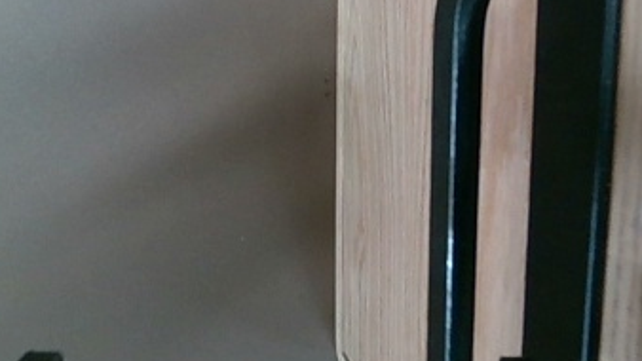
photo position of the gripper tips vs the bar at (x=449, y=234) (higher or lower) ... Lower
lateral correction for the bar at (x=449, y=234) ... Right by 0.038 m
